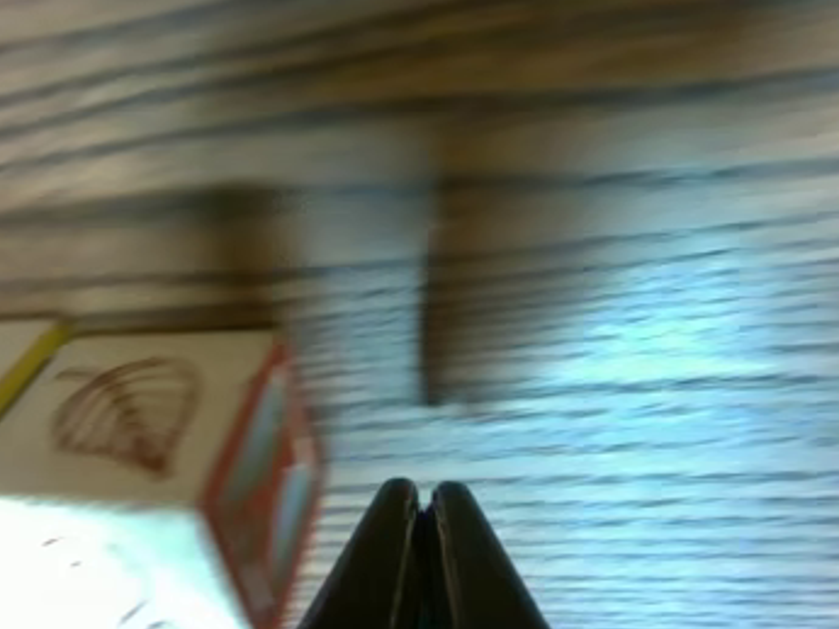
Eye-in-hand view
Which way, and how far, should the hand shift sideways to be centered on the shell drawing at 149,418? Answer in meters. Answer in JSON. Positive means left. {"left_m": 0.031}
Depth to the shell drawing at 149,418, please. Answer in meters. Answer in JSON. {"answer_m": 0.090}
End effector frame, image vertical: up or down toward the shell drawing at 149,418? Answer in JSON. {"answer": "up"}
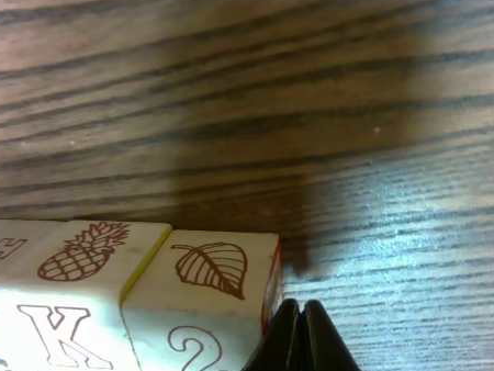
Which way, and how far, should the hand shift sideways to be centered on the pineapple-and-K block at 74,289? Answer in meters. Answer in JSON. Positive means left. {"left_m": 0.050}
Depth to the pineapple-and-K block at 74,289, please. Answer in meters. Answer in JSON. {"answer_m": 0.079}
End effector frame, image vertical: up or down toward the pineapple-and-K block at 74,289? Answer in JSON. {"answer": "up"}
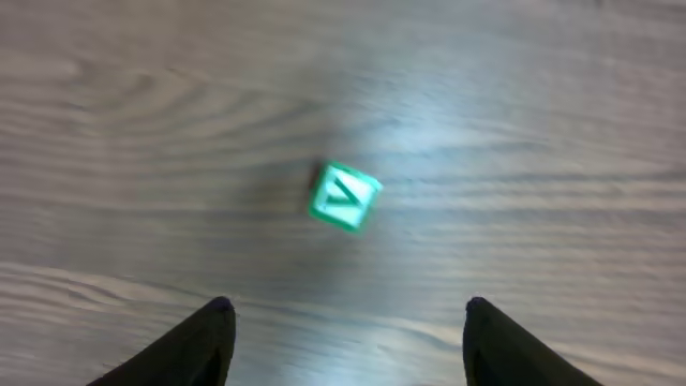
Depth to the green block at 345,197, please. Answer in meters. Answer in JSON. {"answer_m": 0.176}
